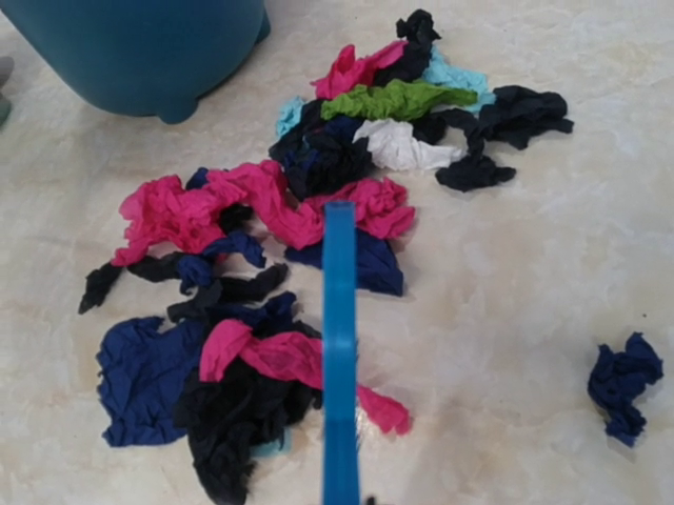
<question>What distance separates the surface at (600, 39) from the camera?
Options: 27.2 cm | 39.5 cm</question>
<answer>39.5 cm</answer>
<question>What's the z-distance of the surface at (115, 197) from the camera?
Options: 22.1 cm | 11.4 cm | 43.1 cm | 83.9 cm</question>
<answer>43.1 cm</answer>
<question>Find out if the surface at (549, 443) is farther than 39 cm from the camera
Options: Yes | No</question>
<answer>No</answer>
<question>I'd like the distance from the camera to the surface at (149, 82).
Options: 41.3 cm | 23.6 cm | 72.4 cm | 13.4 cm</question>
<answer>41.3 cm</answer>
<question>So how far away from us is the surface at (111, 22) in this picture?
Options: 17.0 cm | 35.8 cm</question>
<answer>35.8 cm</answer>
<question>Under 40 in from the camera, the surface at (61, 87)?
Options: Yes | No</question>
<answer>Yes</answer>
